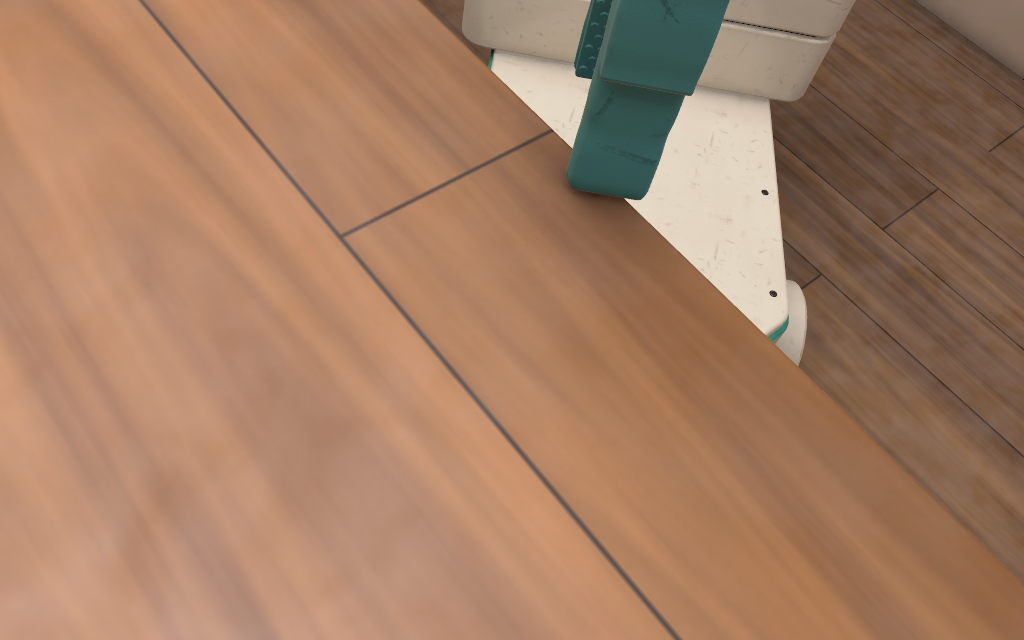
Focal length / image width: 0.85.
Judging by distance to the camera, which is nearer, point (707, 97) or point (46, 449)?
point (46, 449)

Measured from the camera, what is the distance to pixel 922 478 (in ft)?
3.556

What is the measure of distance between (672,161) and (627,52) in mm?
821

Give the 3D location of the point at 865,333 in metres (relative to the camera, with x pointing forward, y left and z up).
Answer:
(1.196, -0.484, -0.018)

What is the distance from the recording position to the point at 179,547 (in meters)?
0.190

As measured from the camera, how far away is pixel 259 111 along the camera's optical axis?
263mm

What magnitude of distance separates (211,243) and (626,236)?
116 mm

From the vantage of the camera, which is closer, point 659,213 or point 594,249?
point 594,249

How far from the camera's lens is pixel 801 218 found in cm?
129.7

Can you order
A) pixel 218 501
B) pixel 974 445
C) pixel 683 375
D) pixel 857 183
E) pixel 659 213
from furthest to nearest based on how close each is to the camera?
pixel 857 183, pixel 974 445, pixel 659 213, pixel 683 375, pixel 218 501

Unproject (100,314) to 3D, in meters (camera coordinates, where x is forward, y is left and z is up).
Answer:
(0.218, 0.103, 0.001)

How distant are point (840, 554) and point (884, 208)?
1244 mm

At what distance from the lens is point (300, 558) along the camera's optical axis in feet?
0.632

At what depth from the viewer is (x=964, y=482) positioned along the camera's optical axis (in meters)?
1.089

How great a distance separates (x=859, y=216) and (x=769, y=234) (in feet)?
1.386

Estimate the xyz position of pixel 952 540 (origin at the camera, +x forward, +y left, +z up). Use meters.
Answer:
(0.217, -0.109, -0.055)

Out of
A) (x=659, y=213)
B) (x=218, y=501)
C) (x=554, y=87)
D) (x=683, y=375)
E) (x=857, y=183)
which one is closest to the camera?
(x=218, y=501)

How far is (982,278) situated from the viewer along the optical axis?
1.282m

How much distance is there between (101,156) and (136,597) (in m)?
0.126

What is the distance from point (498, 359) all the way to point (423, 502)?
0.044 metres

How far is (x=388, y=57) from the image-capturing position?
0.930 feet

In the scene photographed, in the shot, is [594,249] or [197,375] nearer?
[197,375]

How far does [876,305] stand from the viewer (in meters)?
1.226
